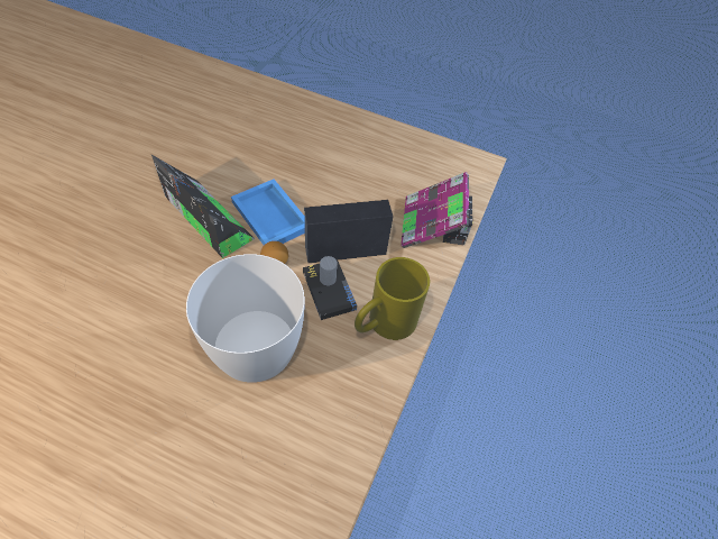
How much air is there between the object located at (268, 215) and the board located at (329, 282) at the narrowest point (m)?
0.060 meters
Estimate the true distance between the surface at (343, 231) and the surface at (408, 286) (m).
0.116 meters
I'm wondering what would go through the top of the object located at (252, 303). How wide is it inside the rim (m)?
0.129 meters
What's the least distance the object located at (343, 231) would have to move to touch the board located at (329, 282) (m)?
0.006 meters
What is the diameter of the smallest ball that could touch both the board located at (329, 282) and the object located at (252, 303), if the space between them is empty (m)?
0.039 meters
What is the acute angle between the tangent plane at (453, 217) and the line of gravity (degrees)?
49 deg
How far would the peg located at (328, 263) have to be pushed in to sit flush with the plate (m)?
0.037 meters
